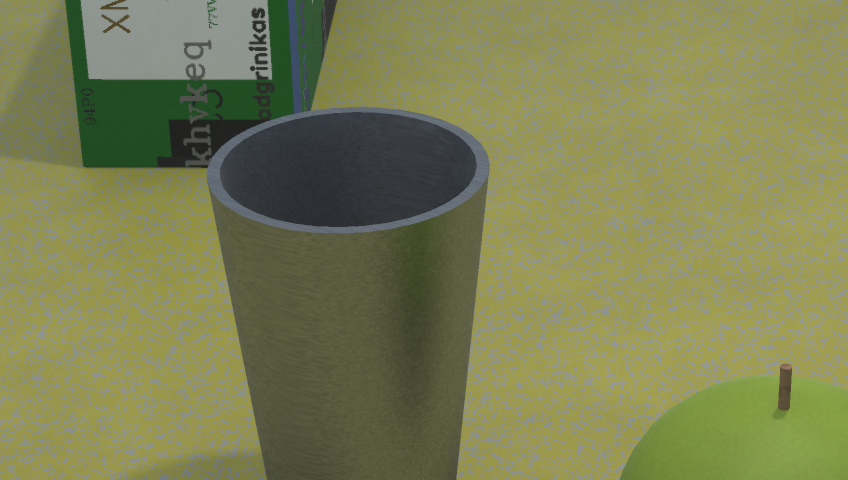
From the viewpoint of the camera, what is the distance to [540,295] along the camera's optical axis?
65.9 cm

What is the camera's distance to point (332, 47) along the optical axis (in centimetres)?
82.3

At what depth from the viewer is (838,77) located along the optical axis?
31.06 inches

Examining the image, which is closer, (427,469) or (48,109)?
(427,469)

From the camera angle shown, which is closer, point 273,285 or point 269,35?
point 273,285

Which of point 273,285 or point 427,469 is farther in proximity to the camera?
point 427,469

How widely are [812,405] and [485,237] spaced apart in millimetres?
224

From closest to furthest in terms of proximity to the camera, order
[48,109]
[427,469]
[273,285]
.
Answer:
[273,285] < [427,469] < [48,109]

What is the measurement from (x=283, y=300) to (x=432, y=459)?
0.199 feet

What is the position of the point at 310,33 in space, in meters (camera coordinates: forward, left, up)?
(0.771, 0.039, 0.071)

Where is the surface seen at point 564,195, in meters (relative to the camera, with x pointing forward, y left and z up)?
(0.715, -0.045, 0.014)

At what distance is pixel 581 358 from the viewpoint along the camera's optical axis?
24.70 inches

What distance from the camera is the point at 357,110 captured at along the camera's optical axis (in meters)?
0.554

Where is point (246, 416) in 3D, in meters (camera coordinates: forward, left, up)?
(0.605, 0.048, -0.047)

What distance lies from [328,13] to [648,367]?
25.7cm

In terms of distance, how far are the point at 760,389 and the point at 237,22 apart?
279 millimetres

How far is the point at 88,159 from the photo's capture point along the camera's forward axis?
739 mm

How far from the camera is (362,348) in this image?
516 millimetres

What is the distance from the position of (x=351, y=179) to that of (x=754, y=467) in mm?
142

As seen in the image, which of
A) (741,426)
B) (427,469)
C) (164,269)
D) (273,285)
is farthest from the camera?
(164,269)

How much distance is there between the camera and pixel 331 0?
33.05 inches

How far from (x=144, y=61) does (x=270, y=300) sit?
22.4 centimetres

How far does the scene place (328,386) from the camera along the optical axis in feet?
1.716
